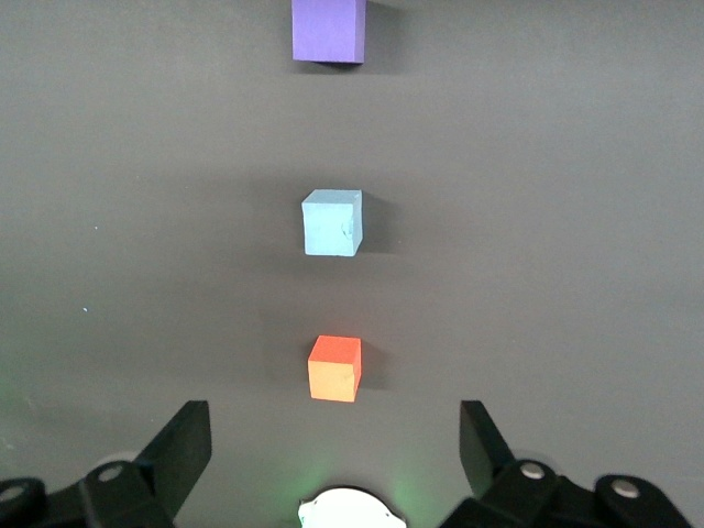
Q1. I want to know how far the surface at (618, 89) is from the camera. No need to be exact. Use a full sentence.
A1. As far as I can tell, the surface at (618, 89) is 42 cm from the camera.

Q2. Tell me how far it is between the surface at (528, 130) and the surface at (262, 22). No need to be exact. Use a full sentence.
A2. Between the surface at (528, 130) and the surface at (262, 22), the distance is 31 cm.

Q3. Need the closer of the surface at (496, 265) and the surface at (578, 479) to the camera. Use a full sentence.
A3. Looking at the surface at (496, 265) and the surface at (578, 479), what sits nearer the lens is the surface at (496, 265).

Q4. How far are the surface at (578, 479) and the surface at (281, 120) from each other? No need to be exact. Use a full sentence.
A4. The vector from the surface at (578, 479) to the surface at (281, 120) has a length of 65 cm.

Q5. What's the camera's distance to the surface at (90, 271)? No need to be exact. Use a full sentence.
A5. In this image, the depth of the surface at (90, 271) is roughly 63 cm.

